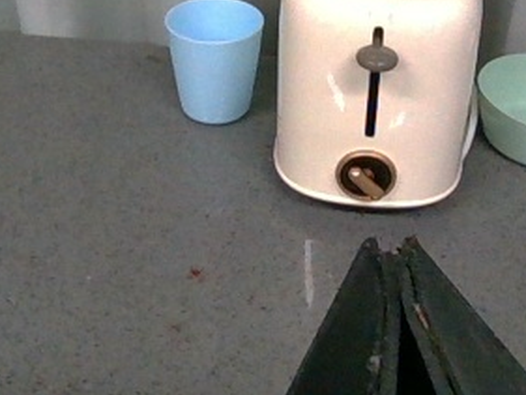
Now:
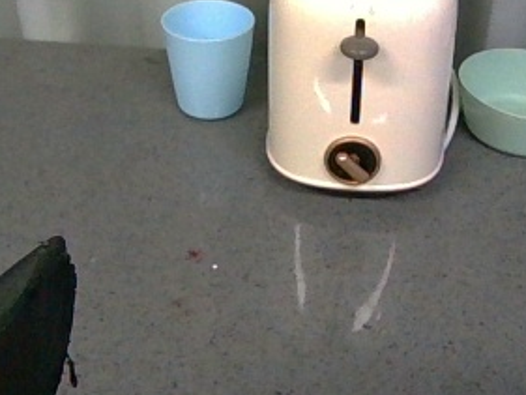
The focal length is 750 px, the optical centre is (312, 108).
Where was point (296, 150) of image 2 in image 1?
[307, 163]
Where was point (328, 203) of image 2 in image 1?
[339, 218]
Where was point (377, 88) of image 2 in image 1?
[394, 100]
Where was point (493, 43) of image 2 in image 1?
[514, 47]
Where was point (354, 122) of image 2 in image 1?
[369, 135]
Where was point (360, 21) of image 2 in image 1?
[378, 29]
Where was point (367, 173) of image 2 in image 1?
[381, 188]
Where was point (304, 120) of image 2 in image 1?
[315, 132]
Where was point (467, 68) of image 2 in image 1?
[486, 74]
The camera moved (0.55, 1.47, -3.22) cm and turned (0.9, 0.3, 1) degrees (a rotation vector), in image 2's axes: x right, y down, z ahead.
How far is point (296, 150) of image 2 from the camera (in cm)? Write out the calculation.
Match in image 1: (307, 163)
Lens distortion: small
Without the rotation = (307, 163) rotated by (-0.9, -0.3, -1) degrees = (304, 175)
Parallax in y = 175 − 150 = 25 px
Pixels from centre = 175 − 108 = 67 px
Depth = (focal length × move down − pixels from centre × move ahead) / parallax = (750 × 1.47 − 67 × (-3.22)) / 25 = (1102.5 − (-215.74)) / 25 = 1318.24 / 25 = 52.7 cm
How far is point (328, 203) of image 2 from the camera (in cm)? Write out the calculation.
Match in image 1: (339, 218)
Lens distortion: small
Without the rotation = (339, 218) rotated by (-0.9, -0.3, -1) degrees = (337, 230)
Parallax in y = 230 − 203 = 27 px
Pixels from centre = 230 − 108 = 122 px
Depth = (focal length × move down − pixels from centre × move ahead) / parallax = (750 × 1.47 − 122 × (-3.22)) / 27 = (1102.5 − (-392.84)) / 27 = 1495.34 / 27 = 55.4 cm
